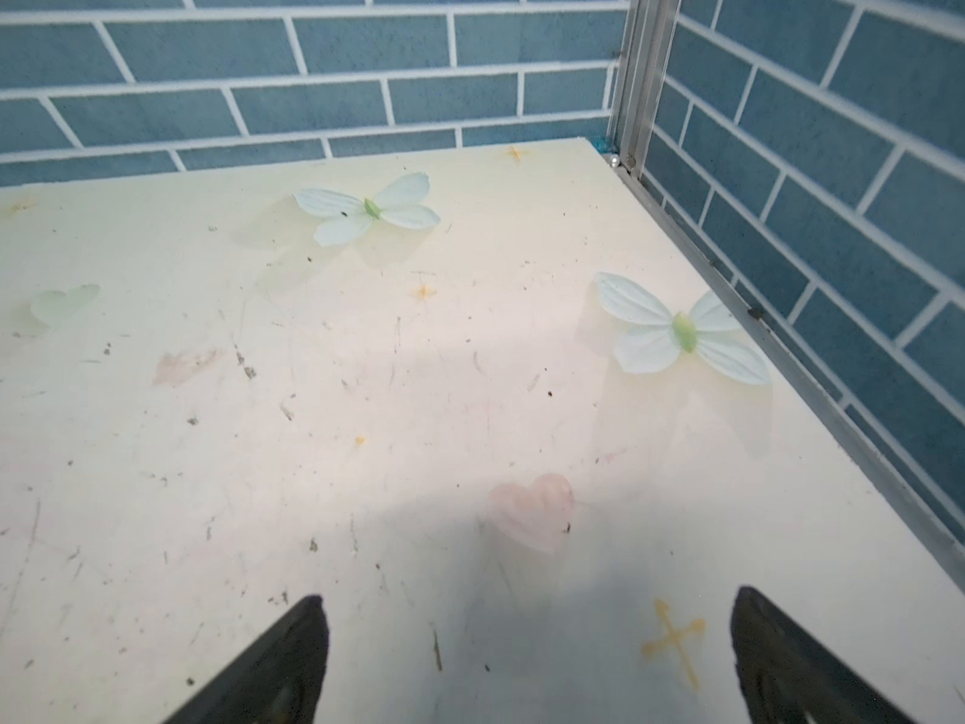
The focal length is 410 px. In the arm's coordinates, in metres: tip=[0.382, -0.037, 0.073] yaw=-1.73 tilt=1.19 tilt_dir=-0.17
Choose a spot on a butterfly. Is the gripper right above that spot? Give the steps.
Butterfly: at (345, 212)
Going straight down, the gripper lands at: (513, 660)
Offset right in the image ≈ -0.128 m
Offset up in the image ≈ 0.270 m
Image right, in the arm's axes = (cos(yaw), sin(yaw)) = (cos(-1.73), sin(-1.73)) = (-0.159, -0.987)
Image up, in the arm's axes = (-sin(yaw), cos(yaw)) = (0.987, -0.159)
Move = offset right * image right + offset up * image up = -0.128 * (-0.159, -0.987) + 0.270 * (0.987, -0.159) = (0.287, 0.083) m
New position = tip + move = (0.382, -0.037) + (0.287, 0.083) = (0.669, 0.046) m
Distance to move = sqrt(0.287^2 + 0.083^2) = 0.299 m
Lined up (within 0.02 m)? 0.299 >= 0.02, so no
